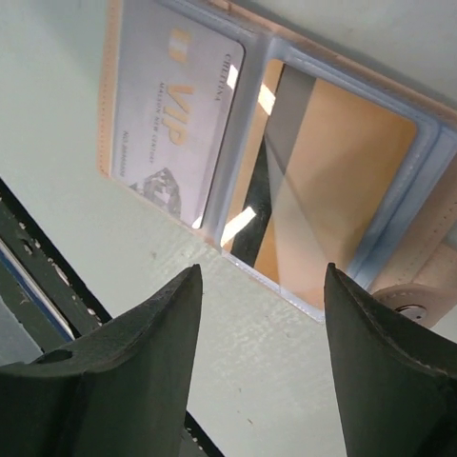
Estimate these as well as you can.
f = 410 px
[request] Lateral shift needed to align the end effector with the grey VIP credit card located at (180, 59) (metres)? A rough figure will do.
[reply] 0.03 left
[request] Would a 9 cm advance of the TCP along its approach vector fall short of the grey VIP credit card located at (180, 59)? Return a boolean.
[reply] false
